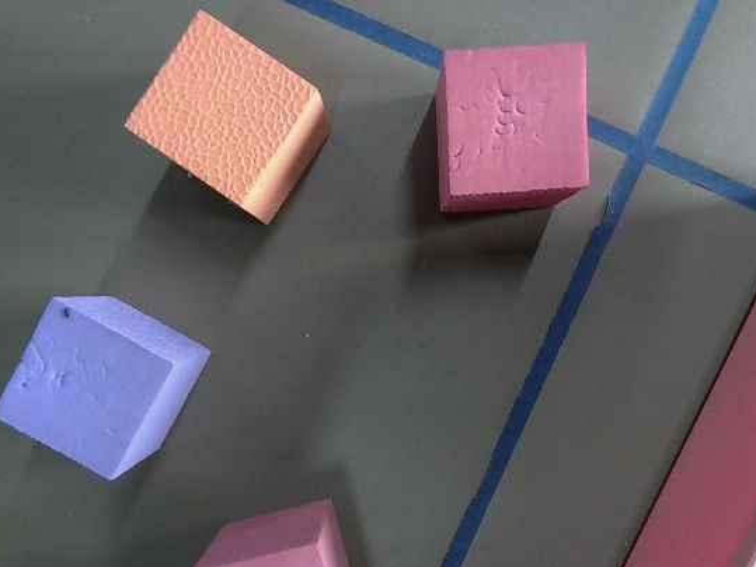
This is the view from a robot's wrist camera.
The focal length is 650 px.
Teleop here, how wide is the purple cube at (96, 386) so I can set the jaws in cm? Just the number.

7.7

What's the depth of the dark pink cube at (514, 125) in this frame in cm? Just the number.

27.7

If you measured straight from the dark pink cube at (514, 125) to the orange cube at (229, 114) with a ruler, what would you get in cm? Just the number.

12.1

